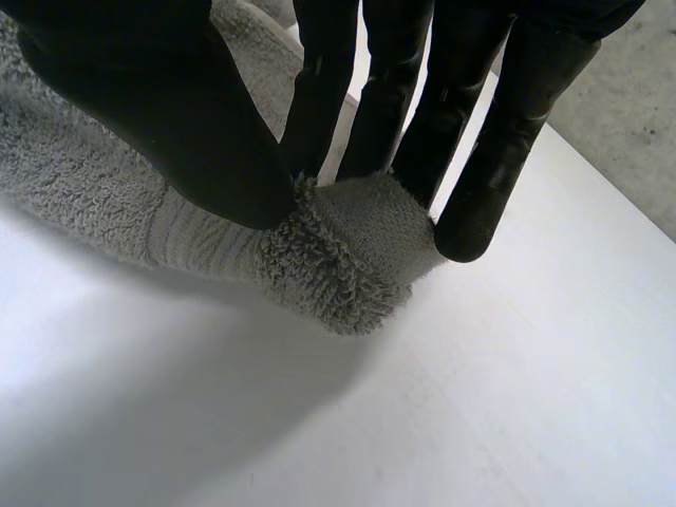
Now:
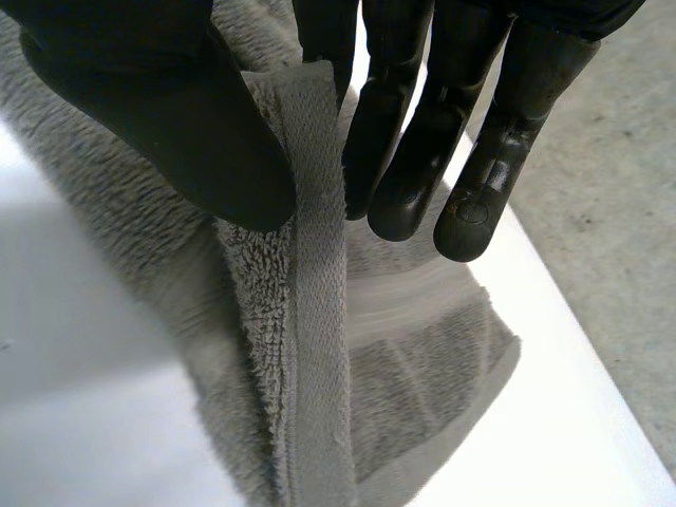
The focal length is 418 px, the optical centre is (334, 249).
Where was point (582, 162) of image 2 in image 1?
[630, 75]
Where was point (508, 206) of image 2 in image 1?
[564, 140]
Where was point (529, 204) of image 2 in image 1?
[585, 133]
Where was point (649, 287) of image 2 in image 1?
out of view
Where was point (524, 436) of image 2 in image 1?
[600, 328]
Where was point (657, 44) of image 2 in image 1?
out of view
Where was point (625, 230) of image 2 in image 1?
out of view
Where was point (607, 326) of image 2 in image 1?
out of view
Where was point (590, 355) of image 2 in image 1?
out of view
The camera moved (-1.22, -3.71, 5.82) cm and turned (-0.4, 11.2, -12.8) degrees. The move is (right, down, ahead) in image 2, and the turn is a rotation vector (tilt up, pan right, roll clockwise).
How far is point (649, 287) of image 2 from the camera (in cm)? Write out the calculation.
In image 1: out of view, so can't triangulate
Depth by eye ≈ 53.7 cm
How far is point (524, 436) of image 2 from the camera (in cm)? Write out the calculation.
In image 1: (600, 328)
Lens distortion: small
With the camera's turn undone = (600, 328) rotated by (0.4, -11.2, 12.8) degrees = (476, 361)
Parallax in y = 361 − 436 = -75 px
Pixels from centre = 361 − 249 = 112 px
Depth = (focal length × move down − pixels from centre × move ahead) / parallax = (418 × (-3.71) − 112 × 5.82) / (-75) = (-1550.78 − 651.84) / (-75) = -2202.62 / (-75) = 29.4 cm
